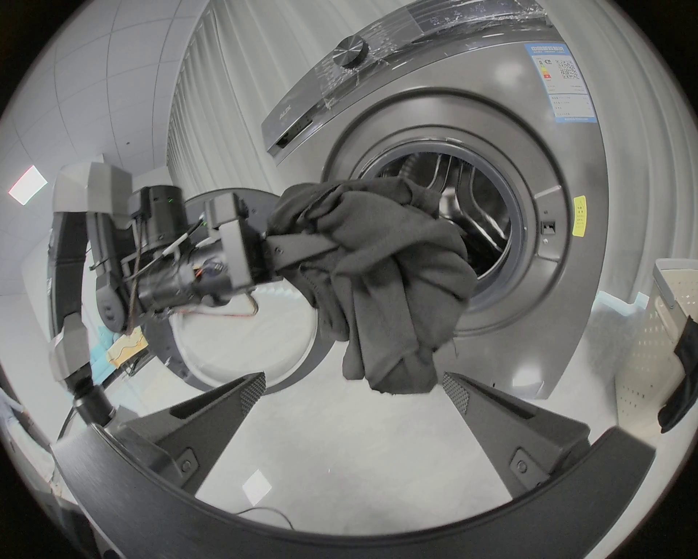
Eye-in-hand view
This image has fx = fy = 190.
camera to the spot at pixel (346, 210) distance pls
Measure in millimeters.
127 millimeters.

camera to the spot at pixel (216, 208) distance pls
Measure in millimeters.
144 millimeters.

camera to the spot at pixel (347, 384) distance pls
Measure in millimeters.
639 millimeters.

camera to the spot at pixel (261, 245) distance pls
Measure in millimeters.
150 millimeters.

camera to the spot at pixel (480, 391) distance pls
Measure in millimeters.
67 millimeters.

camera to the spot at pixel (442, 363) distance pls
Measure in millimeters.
436 millimeters.

